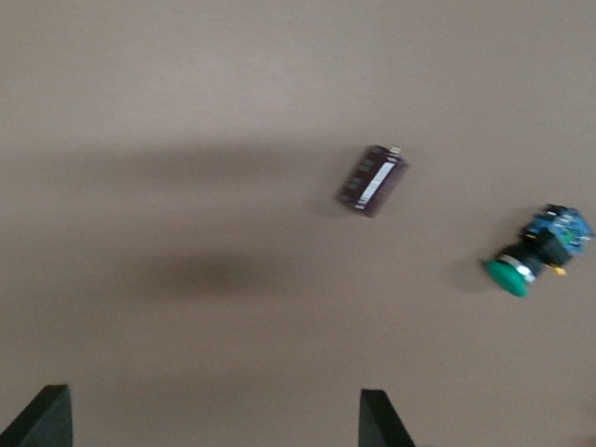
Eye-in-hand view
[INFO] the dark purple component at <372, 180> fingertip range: 25.1 cm
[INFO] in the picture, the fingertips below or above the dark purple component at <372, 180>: below
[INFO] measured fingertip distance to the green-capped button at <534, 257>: 33.5 cm
